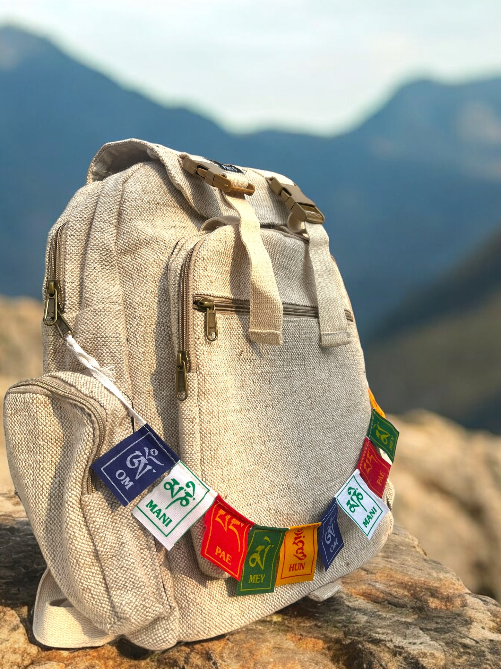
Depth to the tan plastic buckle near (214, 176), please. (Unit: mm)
About 786 mm

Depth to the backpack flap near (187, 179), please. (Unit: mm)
About 794 mm

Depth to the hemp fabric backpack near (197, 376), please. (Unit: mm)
About 714 mm

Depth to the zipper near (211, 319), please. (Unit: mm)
About 725 mm

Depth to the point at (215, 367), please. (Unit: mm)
About 725 mm

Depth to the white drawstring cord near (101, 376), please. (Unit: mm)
About 714 mm

